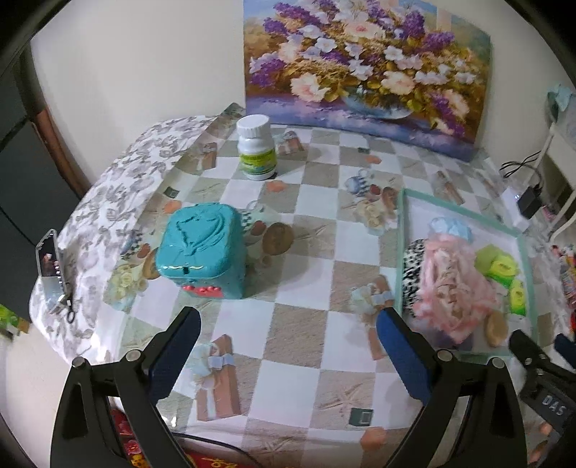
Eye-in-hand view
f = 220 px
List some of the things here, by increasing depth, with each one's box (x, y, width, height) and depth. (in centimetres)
pink lace cloth: [413, 234, 88, 110]; 15.7 cm
turquoise box: [156, 203, 90, 96]; 18.6 cm
light blue cloth: [429, 217, 43, 26]; 27.1 cm
white pill bottle: [237, 114, 40, 67]; 30.4 cm

